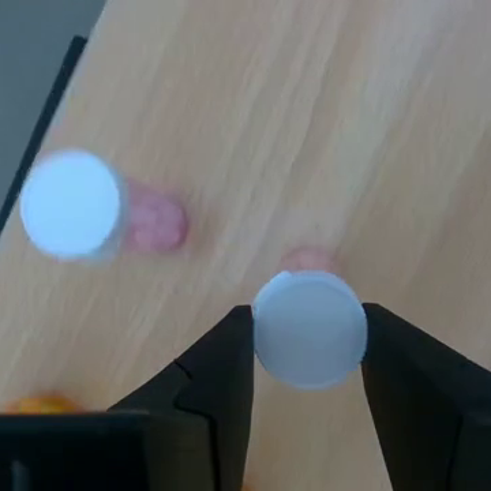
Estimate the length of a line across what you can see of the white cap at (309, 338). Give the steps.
True span ≈ 2.6 cm
Endpoints: (309, 272), (309, 389)
Span in pixels = 389 - 272 = 117 px
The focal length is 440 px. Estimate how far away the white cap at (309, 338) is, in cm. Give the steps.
Depth = focal length * true span / span in pixels = 440 * 2.6 / 117 = 9.8 cm
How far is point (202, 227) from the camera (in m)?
0.162
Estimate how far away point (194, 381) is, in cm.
6.8
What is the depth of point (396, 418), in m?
0.082
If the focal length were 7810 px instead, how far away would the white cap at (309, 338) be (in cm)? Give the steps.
Depth = focal length * true span / span in pixels = 7810 * 2.6 / 117 = 173.6 cm
